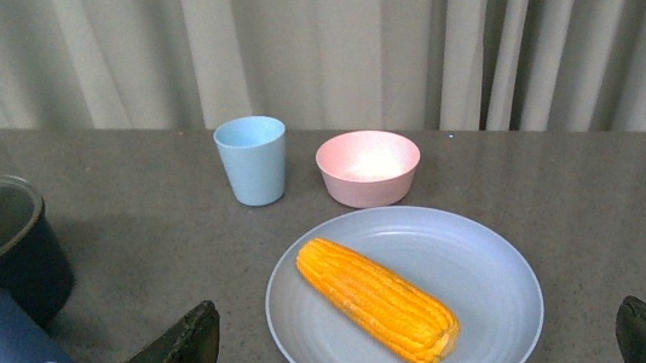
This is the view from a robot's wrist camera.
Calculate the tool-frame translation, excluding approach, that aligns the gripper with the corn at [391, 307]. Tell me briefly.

It's 0.002 m to the right and 0.179 m down.

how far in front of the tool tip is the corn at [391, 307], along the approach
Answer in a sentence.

The approach-axis offset between the TCP and the corn at [391, 307] is 0.199 m.

